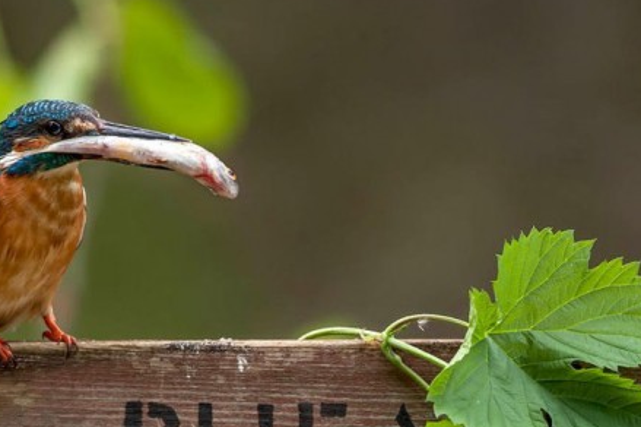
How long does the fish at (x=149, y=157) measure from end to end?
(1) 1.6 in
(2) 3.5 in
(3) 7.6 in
(2) 3.5 in
